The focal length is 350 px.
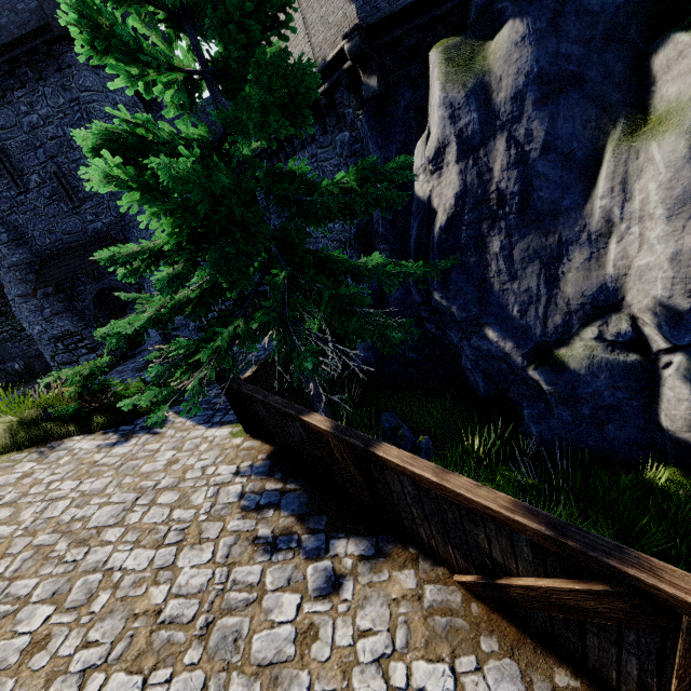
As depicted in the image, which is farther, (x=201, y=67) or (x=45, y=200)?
(x=45, y=200)

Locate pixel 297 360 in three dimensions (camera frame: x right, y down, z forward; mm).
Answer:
(-571, 173, 4105)

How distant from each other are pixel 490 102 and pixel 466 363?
197 inches

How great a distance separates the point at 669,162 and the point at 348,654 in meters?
7.37

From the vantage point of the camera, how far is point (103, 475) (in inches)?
240

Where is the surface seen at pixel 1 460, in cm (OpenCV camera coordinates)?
(-694, 232, 697)

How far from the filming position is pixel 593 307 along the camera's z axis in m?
5.82

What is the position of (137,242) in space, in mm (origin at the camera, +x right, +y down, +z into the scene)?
(-10668, -5293, 17734)

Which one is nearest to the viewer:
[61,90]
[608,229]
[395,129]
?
[608,229]

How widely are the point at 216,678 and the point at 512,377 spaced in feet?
20.3

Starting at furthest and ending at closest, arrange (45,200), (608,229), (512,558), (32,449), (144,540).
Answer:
(45,200)
(32,449)
(608,229)
(144,540)
(512,558)

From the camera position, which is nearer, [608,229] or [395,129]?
[608,229]

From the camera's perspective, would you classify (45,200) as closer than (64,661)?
No

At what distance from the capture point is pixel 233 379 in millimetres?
6145

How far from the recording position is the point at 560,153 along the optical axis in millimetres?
5867

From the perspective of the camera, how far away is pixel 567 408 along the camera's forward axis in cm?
607

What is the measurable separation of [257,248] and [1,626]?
5171 millimetres

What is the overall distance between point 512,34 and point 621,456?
7.53m

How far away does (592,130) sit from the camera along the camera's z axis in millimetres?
5664

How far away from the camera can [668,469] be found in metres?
5.11

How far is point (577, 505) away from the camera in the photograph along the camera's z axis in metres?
5.22

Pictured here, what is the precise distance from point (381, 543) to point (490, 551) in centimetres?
152

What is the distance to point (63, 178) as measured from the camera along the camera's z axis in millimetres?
16938
